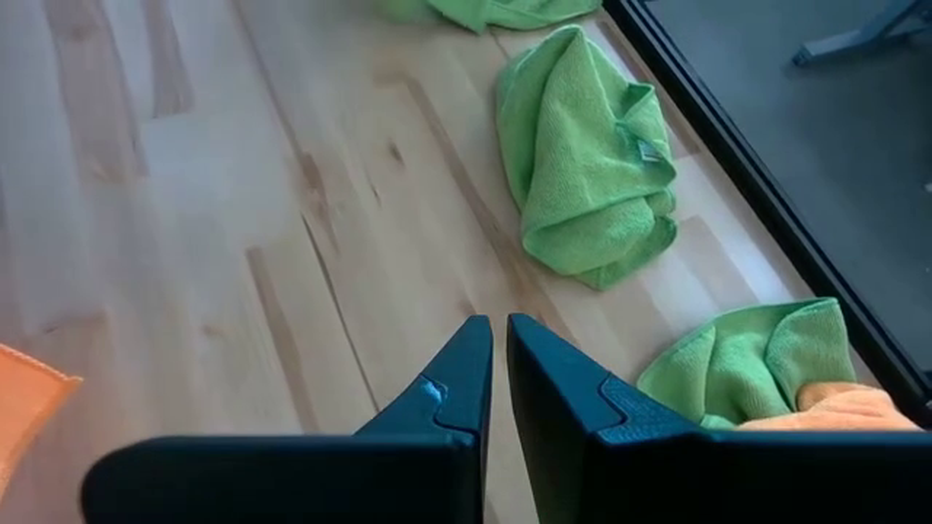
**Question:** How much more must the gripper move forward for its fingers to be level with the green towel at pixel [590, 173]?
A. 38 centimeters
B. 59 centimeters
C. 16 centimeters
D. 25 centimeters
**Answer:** D. 25 centimeters

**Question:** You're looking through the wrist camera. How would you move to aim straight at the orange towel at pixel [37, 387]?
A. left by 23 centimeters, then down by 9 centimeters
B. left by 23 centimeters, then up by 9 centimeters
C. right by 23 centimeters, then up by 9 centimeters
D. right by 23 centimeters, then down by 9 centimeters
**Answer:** A. left by 23 centimeters, then down by 9 centimeters

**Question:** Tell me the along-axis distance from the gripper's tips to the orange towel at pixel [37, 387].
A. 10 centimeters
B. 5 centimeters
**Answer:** A. 10 centimeters

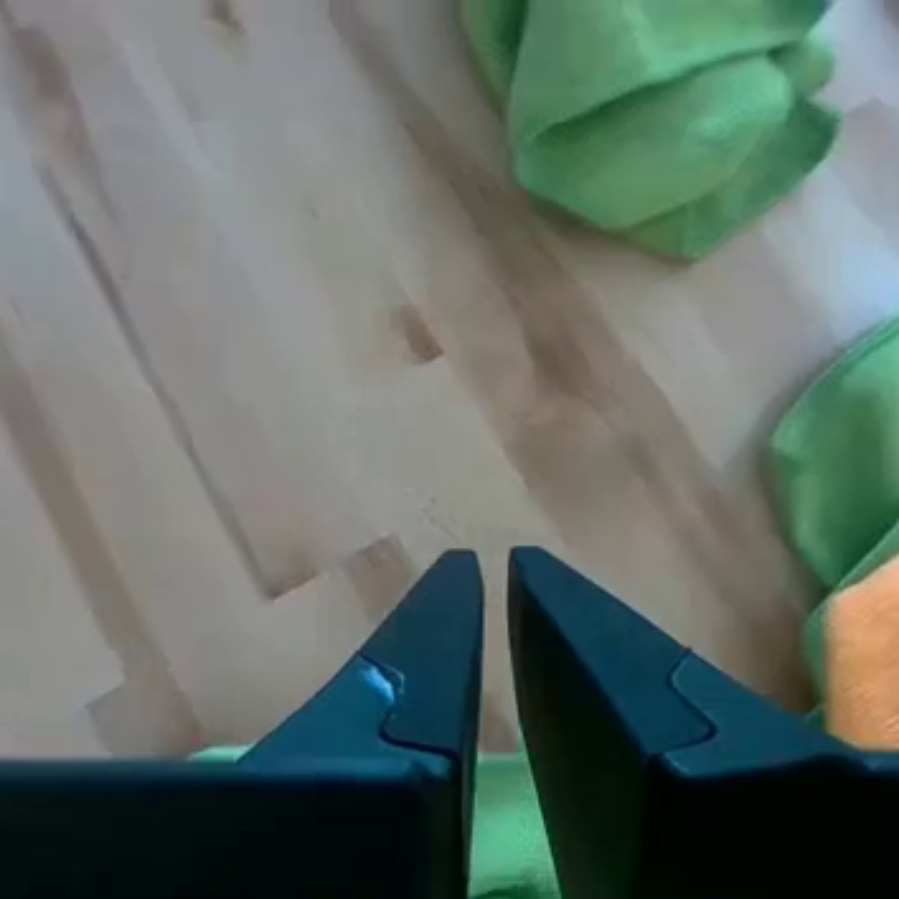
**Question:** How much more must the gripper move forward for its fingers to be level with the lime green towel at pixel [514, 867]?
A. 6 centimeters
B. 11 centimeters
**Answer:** A. 6 centimeters

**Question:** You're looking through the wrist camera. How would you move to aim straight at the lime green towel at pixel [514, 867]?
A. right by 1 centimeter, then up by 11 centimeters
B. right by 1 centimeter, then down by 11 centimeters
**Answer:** B. right by 1 centimeter, then down by 11 centimeters

